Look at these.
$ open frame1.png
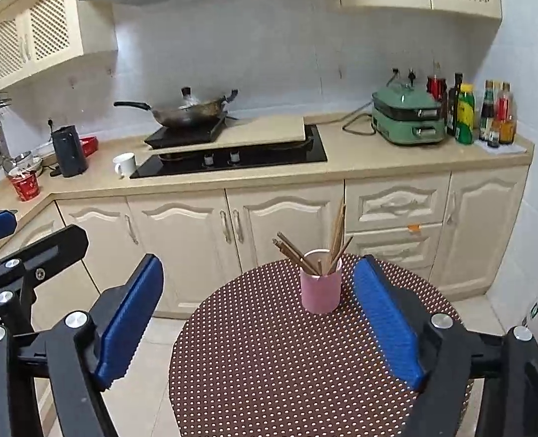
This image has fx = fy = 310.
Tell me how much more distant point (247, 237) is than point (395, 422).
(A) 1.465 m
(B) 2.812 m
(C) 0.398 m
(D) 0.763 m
D

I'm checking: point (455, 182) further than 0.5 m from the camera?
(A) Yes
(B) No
A

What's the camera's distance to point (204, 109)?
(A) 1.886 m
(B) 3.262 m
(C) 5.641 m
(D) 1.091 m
D

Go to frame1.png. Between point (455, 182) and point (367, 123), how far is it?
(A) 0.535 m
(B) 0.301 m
A

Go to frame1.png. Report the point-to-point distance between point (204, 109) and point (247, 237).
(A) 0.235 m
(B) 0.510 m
B

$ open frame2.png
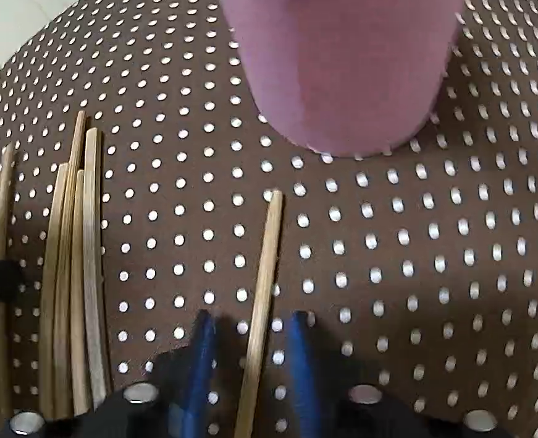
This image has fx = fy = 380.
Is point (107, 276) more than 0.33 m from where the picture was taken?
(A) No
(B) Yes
A

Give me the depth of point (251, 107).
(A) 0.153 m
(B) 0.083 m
A

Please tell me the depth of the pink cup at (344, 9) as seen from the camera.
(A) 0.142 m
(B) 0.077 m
B

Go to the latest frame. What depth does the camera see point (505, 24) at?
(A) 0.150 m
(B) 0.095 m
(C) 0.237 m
A

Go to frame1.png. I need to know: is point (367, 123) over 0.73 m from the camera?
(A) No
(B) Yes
B

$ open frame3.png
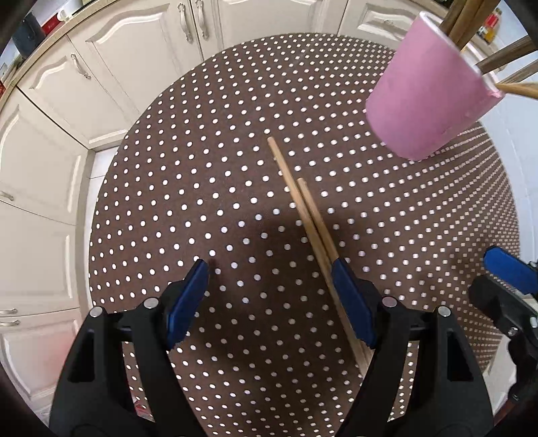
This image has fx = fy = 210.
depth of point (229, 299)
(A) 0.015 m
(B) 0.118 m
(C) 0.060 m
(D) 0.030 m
B

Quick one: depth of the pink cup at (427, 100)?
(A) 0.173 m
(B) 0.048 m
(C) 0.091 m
C

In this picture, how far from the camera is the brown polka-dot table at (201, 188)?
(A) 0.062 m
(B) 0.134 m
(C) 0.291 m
B

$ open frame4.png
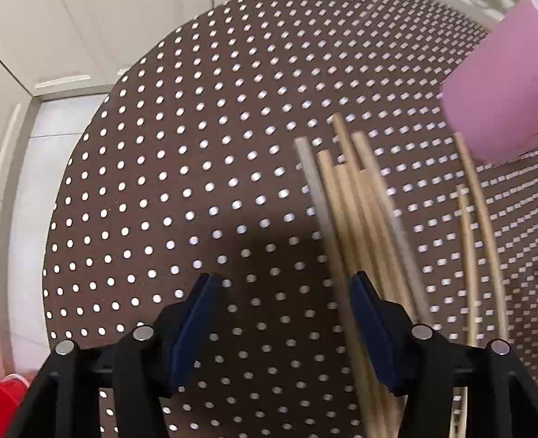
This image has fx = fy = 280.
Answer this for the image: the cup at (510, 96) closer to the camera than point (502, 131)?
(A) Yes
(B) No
A

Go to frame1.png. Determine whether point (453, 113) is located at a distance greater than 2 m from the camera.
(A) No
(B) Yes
A

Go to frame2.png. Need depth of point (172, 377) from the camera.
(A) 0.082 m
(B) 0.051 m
A

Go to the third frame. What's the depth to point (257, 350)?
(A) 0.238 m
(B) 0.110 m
B

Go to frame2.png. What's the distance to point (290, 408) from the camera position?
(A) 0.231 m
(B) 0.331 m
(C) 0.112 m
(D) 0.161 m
C

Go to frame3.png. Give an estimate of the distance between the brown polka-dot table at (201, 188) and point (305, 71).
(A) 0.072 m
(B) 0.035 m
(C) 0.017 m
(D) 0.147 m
D

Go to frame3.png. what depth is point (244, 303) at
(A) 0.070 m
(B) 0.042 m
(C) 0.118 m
C

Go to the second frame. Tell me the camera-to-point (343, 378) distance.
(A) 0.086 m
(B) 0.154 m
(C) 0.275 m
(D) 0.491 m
A

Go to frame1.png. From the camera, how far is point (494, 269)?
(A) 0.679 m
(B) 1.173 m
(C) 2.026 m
B

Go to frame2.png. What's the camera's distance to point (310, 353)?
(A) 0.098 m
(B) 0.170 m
A

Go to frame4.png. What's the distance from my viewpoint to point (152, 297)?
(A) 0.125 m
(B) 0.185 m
A

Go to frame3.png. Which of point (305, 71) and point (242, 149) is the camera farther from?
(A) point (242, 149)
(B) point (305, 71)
B

